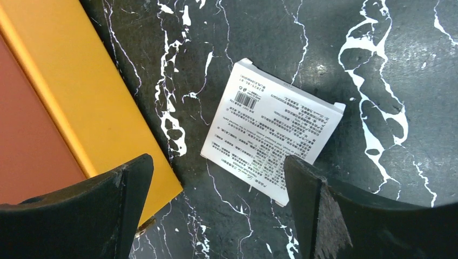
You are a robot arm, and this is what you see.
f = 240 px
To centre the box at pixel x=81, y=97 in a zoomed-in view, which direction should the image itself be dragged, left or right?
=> right
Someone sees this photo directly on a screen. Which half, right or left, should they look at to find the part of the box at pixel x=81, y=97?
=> left
